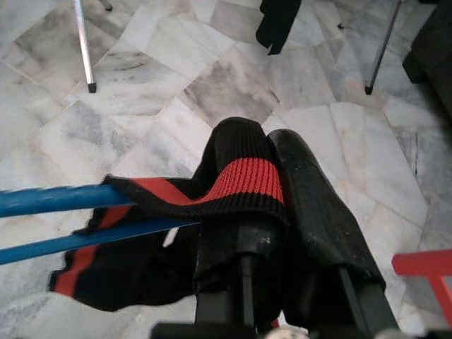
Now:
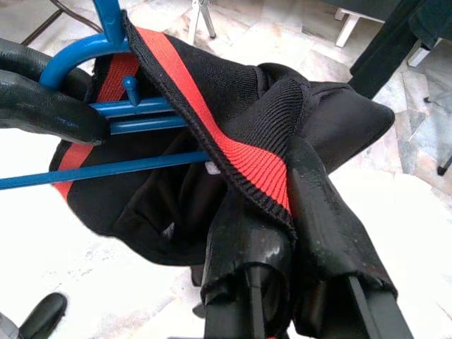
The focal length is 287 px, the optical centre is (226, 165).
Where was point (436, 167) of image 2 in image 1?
[364, 88]
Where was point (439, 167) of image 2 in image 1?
[366, 87]
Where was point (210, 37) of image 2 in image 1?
[106, 9]
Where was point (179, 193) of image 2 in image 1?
moved
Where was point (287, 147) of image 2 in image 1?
on the gripper
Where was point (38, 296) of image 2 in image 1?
out of view
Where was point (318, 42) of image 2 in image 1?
out of view
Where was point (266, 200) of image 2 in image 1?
on the gripper
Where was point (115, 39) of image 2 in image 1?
moved
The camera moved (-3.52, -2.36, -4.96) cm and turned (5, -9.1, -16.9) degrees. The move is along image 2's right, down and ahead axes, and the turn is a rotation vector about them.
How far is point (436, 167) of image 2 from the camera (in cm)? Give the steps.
Same point in image 1: (364, 88)
Lens distortion: small
Corrected for the turn = (364, 88) rotated by (-5, 9.1, 16.9) degrees = (437, 161)
Parallax in y = 161 - 167 = -6 px, too small to triangulate
Estimated depth ≈ 110.9 cm
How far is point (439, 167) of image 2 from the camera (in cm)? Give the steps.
Same point in image 1: (366, 87)
Lens distortion: small
Corrected for the turn = (366, 87) rotated by (-5, 9.1, 16.9) degrees = (440, 161)
Parallax in y = 161 - 167 = -6 px, too small to triangulate
Estimated depth ≈ 110.1 cm
